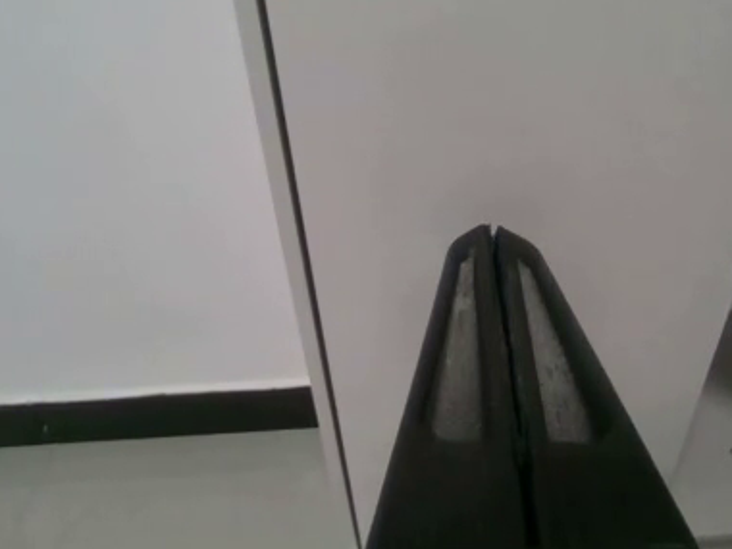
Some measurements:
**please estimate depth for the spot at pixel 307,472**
Around 83.2 centimeters.

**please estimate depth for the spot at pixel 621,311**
Around 38.9 centimeters.

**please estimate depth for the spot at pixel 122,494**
Around 84.2 centimeters.

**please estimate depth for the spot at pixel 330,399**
Around 42.8 centimeters.

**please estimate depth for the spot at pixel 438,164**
Around 32.6 centimeters.

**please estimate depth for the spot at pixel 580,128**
Around 31.5 centimeters.

